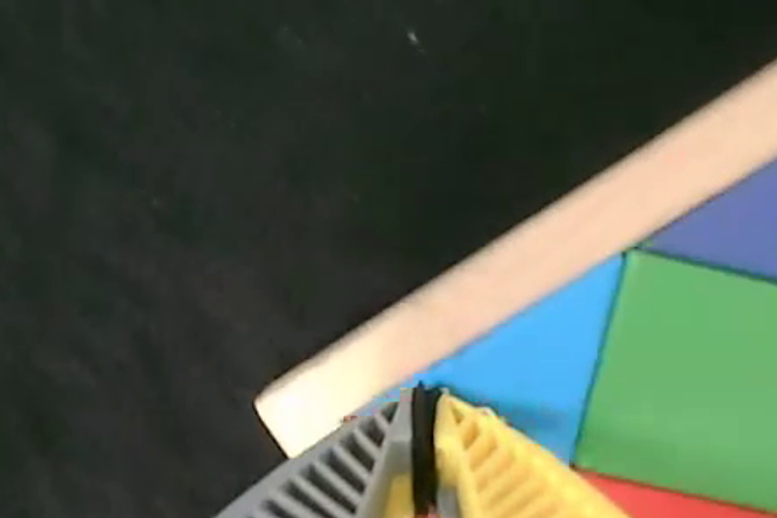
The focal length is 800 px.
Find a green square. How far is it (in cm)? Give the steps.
Pixel: (717, 369)
Endpoints: (687, 492), (741, 277)
Size in the image = sqrt((741 - 687)^2 + (492 - 277)^2) = 222 px
Actual size ≈ 3.6 cm
Distance = focal length * actual size / size in the image = 800 * 3.6 / 222 = 13.0 cm
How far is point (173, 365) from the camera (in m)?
0.134
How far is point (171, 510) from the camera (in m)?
0.140
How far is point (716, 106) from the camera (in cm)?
12.0
